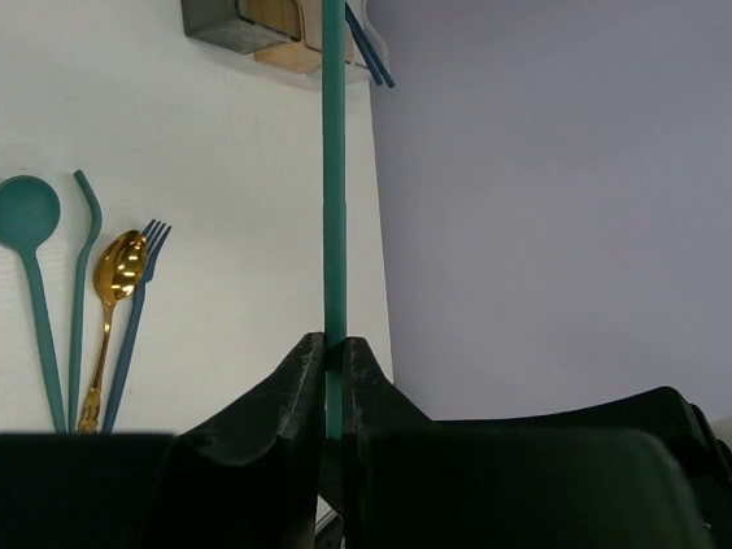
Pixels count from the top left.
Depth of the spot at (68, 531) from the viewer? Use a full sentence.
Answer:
The spot at (68, 531) has a depth from the camera of 2.9 cm.
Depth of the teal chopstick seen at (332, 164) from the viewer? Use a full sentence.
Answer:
The teal chopstick seen at (332, 164) has a depth from the camera of 12.3 cm.
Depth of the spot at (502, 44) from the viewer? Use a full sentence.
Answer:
The spot at (502, 44) has a depth from the camera of 63.8 cm.
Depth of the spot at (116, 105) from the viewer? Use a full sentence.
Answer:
The spot at (116, 105) has a depth from the camera of 36.0 cm.
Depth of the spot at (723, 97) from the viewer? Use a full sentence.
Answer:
The spot at (723, 97) has a depth from the camera of 53.8 cm.
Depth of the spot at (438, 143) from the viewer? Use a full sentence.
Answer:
The spot at (438, 143) has a depth from the camera of 69.5 cm.
